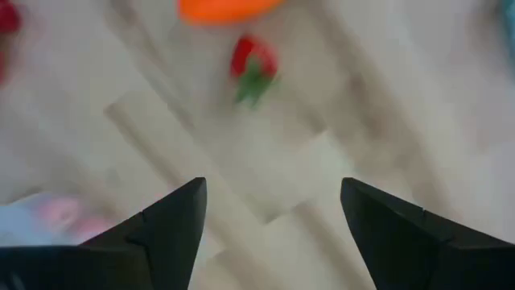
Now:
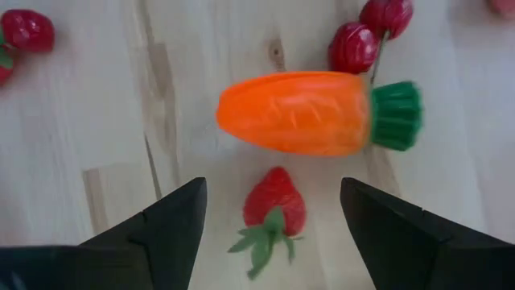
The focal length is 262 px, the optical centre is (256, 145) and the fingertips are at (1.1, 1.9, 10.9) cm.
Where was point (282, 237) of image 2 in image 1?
[266, 82]
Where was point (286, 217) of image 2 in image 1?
[261, 60]
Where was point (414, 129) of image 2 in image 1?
out of view
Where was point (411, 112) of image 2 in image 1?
out of view
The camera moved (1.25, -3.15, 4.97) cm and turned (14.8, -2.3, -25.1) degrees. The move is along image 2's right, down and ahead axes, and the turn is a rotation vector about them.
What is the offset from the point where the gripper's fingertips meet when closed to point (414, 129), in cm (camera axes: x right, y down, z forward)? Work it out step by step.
Same point in image 1: out of view, so can't triangulate
Depth ~ 11.9 cm
Right of the camera = (x - centre x) * depth / focal length = (414 - 256) * 11.9 / 262 = 7.2 cm
Down from the camera = (y - centre y) * depth / focal length = (129 - 145) * 11.9 / 262 = -0.7 cm
Offset = (right, down, depth) - fingertips = (7.2, -0.7, 11.9) - (1.1, 1.9, 10.9) = (6.1, -2.6, 1.0) cm
Would closing now pinch that exact spot? no
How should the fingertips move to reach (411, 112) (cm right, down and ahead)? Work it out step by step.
Same point in image 1: out of view, so can't triangulate
Depth ~ 11.8 cm
Right of the camera = (x - centre x) * depth / focal length = (411 - 256) * 11.8 / 262 = 7.0 cm
Down from the camera = (y - centre y) * depth / focal length = (112 - 145) * 11.8 / 262 = -1.5 cm
Offset = (right, down, depth) - fingertips = (7.0, -1.5, 11.8) - (1.1, 1.9, 10.9) = (5.9, -3.4, 0.9) cm
Would closing now pinch that exact spot? no
